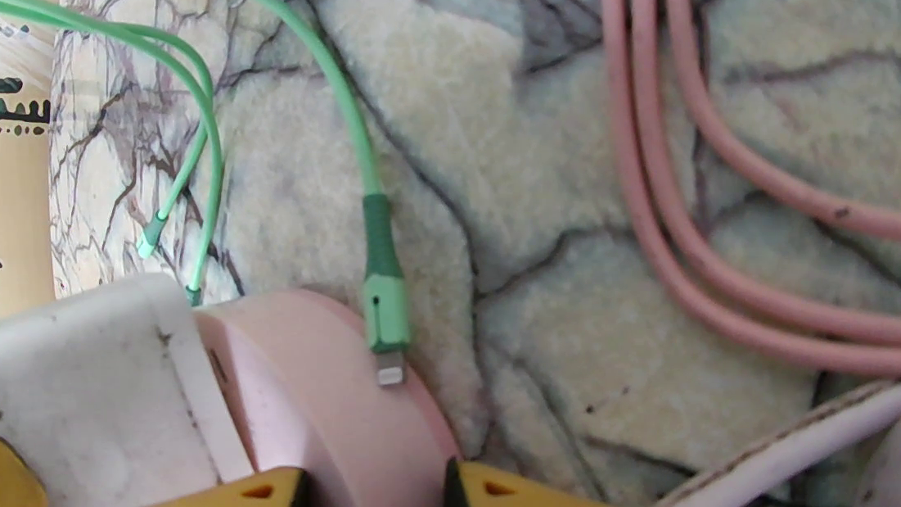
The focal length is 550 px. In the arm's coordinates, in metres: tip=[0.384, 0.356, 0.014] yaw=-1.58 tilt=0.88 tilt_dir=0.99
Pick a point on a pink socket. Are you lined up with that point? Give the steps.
Pink socket: pixel (353, 386)
Where the gripper would land if lowered vertically: (396, 445)
Offset right in the image ≈ -0.011 m
Offset up in the image ≈ 0.009 m
Image right, in the arm's axes = (cos(yaw), sin(yaw)) = (cos(-1.58), sin(-1.58)) = (-0.009, -1.000)
Image up, in the arm's axes = (-sin(yaw), cos(yaw)) = (1.000, -0.009)
Move = offset right · image right + offset up · image up = -0.011 · (-0.009, -1.000) + 0.009 · (1.000, -0.009) = (0.009, 0.011) m
New position = tip + move = (0.384, 0.356) + (0.009, 0.011) = (0.393, 0.367) m
Length of the move = √(0.009² + 0.011²) = 0.014 m
Lined up (within 0.02 m)? 0.014 < 0.02, so yes
